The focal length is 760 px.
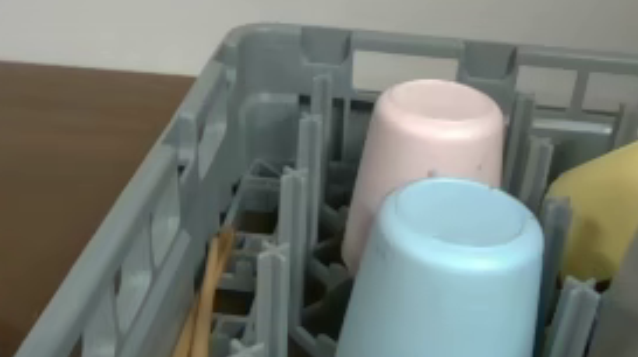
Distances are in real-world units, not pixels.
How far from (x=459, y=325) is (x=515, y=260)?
1.12 inches

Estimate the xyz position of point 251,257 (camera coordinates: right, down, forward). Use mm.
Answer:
(-35, 41, 392)

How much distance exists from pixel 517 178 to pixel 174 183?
19.7 cm

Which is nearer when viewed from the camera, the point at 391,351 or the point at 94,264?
the point at 94,264

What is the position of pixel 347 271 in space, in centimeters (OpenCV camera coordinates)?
(1.4, 4.7, 38.2)

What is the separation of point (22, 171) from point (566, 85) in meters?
0.352

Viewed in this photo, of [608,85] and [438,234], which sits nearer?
[438,234]

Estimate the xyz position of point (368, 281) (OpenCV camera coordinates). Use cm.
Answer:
(1.7, 3.6, 26.5)

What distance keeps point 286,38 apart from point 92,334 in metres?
0.247

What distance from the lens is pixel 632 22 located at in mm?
588

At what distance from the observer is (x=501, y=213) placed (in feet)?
0.868

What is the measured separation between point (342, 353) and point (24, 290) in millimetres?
185

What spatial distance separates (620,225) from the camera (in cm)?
31.0

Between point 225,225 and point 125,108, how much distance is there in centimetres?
21.1

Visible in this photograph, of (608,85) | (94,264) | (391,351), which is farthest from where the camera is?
(608,85)

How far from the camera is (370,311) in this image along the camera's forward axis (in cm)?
26.7

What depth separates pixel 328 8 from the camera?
600mm

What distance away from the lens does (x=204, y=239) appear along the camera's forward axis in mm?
368

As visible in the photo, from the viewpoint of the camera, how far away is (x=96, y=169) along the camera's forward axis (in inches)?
19.58

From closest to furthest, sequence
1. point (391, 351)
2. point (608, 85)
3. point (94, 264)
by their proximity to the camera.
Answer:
point (94, 264)
point (391, 351)
point (608, 85)

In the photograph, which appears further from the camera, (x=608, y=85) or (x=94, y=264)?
(x=608, y=85)

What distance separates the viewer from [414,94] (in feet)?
1.131

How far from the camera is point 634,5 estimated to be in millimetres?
582
